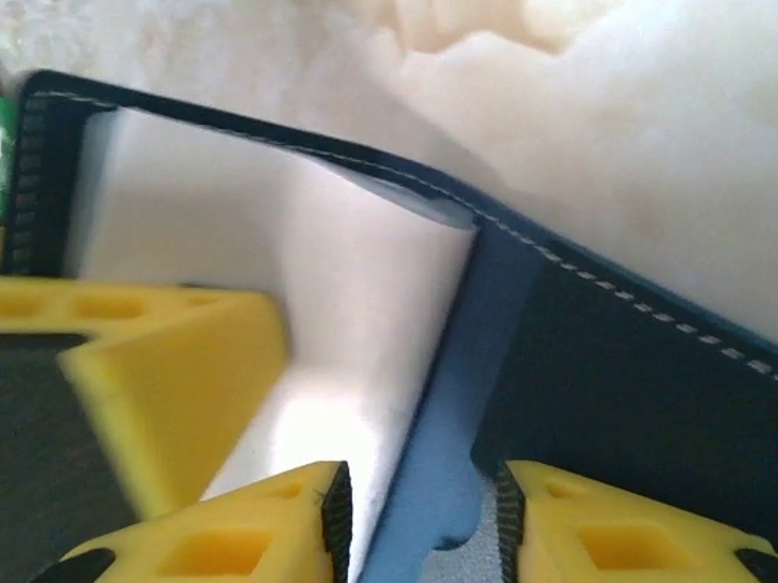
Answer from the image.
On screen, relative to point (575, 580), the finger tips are higher.
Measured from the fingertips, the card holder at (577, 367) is 31 mm away.
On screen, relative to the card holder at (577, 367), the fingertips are lower.
